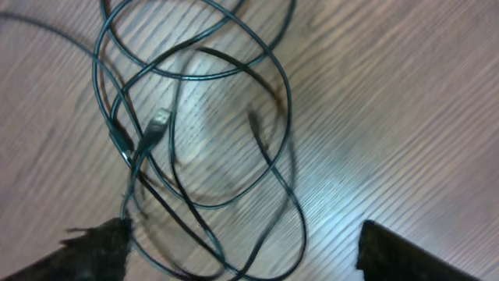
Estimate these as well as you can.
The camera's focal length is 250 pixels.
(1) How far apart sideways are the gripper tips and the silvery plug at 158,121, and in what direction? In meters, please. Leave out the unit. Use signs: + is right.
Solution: -0.090
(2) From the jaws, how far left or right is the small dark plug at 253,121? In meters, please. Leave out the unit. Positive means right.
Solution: 0.005
